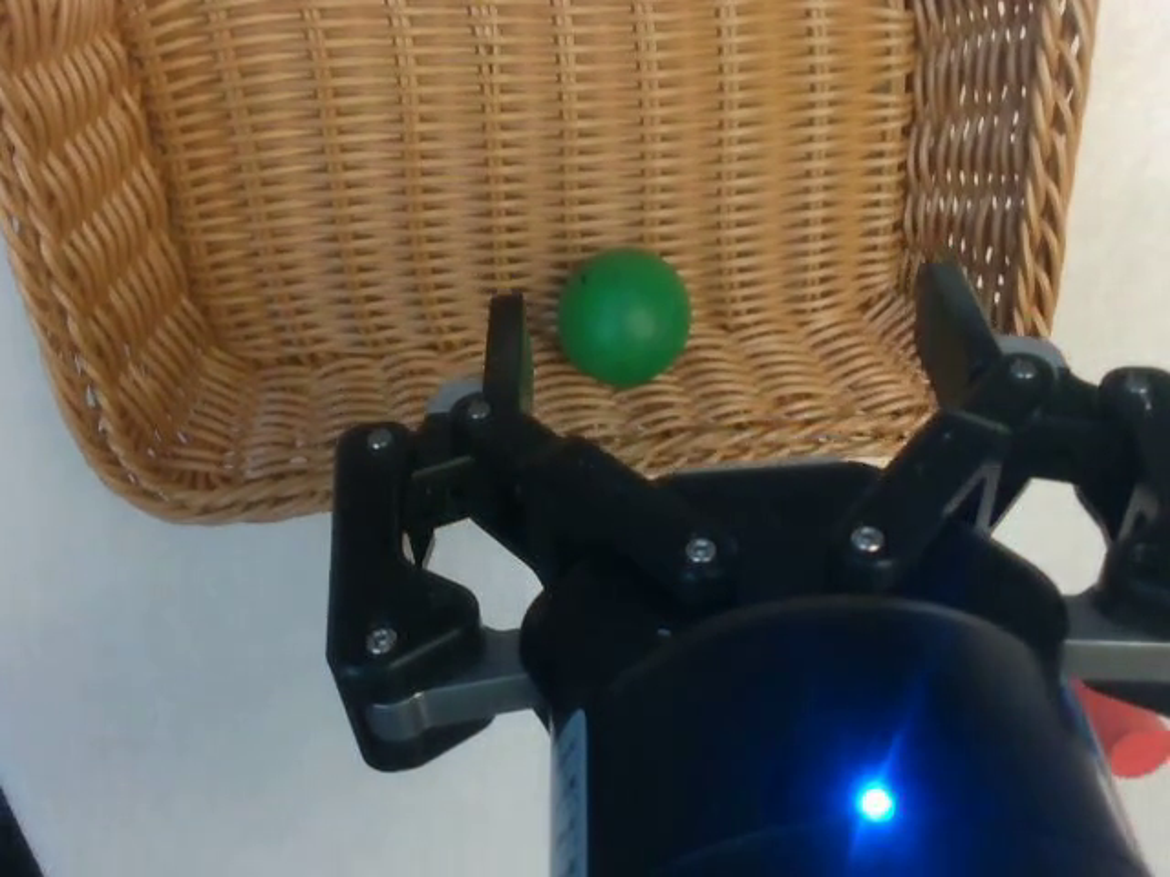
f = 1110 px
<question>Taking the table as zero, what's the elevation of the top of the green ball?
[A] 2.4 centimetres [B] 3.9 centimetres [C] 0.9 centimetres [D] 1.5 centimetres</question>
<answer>B</answer>
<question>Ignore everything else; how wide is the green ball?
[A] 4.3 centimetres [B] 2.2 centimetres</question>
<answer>A</answer>
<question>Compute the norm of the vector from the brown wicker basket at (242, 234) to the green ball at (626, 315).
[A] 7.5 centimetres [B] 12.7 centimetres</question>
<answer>B</answer>
